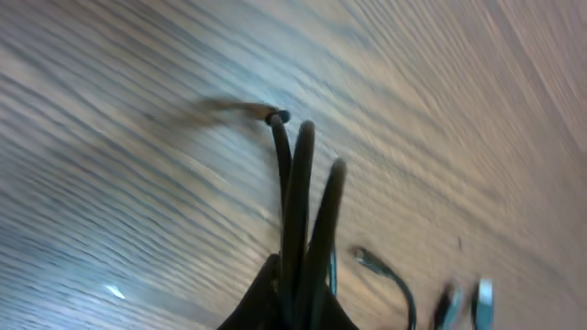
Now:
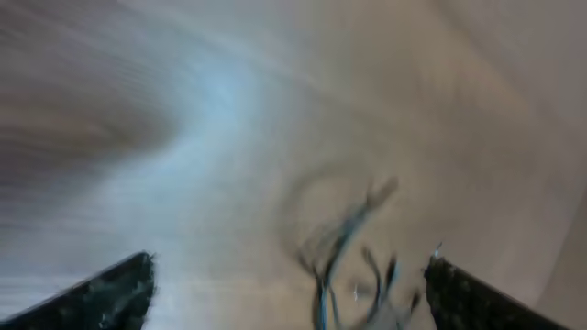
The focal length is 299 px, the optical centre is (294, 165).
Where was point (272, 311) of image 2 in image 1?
[240, 265]
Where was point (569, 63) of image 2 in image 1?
out of view
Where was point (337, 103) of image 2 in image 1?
out of view
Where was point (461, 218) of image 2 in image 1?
[564, 272]
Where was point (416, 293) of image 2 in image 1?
out of view
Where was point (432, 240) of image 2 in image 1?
[516, 283]
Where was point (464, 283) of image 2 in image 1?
on the gripper
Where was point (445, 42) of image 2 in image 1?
out of view
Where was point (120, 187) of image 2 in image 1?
out of view
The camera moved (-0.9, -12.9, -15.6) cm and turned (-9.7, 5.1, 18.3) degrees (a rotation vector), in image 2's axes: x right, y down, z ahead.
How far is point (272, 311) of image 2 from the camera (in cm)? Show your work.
Same point in image 1: (240, 265)
Lens distortion: small
Corrected for the turn = (240, 265) rotated by (9.7, -5.1, -18.3) degrees = (241, 229)
Disparity in y = 229 - 311 = -82 px
Pixels from centre = 229 - 165 = 64 px
Depth = (focal length · move down - pixels from centre · move ahead) / disparity = (299 · (-12.9) - 64 · (-15.6)) / (-82) = (-3857.1 - (-998.4)) / (-82) = -2858.7 / (-82) = 34.9 cm
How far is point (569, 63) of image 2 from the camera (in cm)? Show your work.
Same point in image 1: out of view, so can't triangulate
Depth ≈ 59.9 cm
